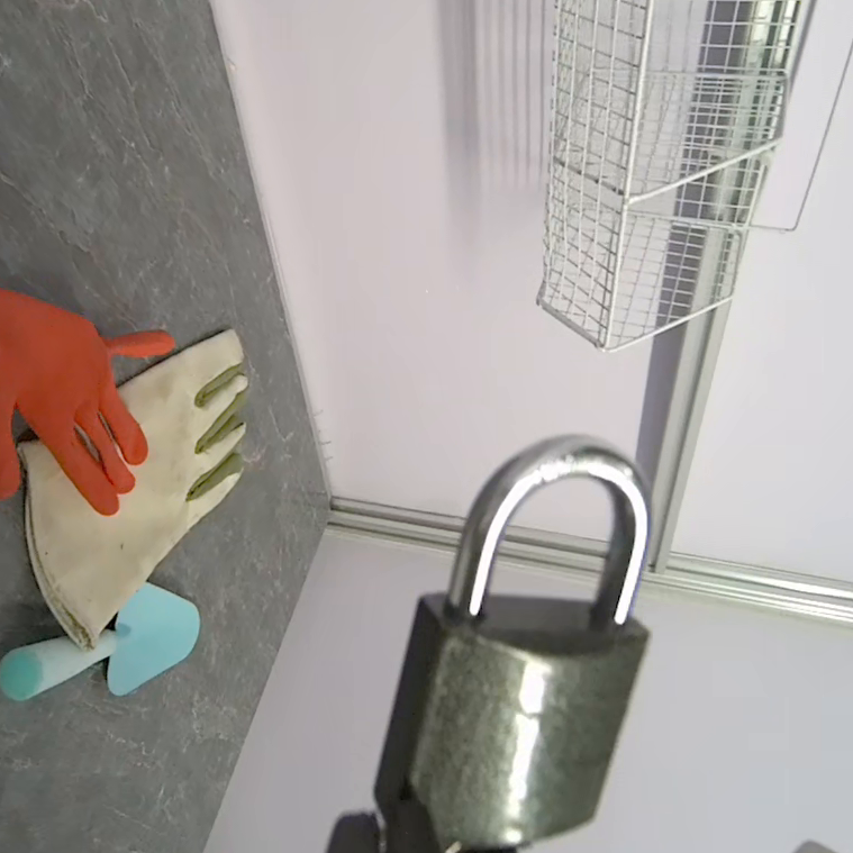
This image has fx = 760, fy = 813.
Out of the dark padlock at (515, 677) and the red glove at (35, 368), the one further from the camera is the red glove.
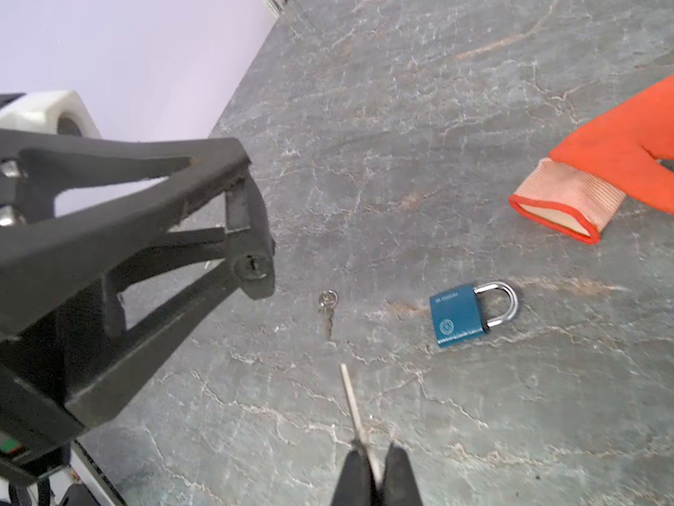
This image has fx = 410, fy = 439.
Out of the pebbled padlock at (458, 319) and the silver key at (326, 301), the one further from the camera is the silver key.
